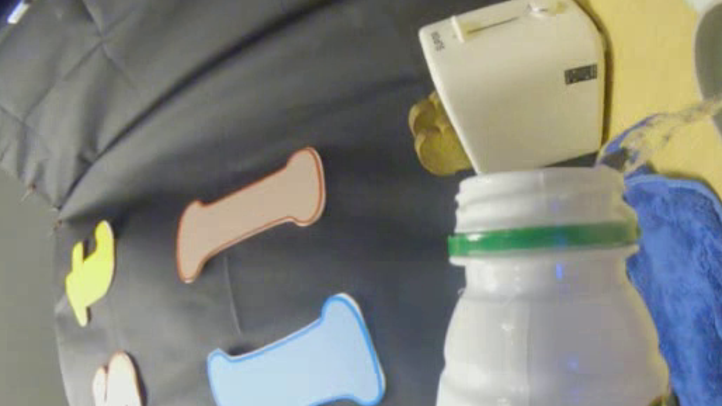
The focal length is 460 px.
Point 531,262 from point 259,273, distance?
A: 66.4 centimetres B: 100.3 centimetres
A
farther from camera: point 218,245 or point 606,371?
A: point 218,245 B: point 606,371
A
Is point 259,273 or is point 391,304 the farther one from the camera?
A: point 259,273 B: point 391,304
A
So how far away from us is point 186,354 in this picture?
A: 19.0 centimetres B: 73.9 centimetres C: 37.4 centimetres
B
Given point 531,262 and point 496,92, return the one farther from the camera.
A: point 531,262 B: point 496,92
B
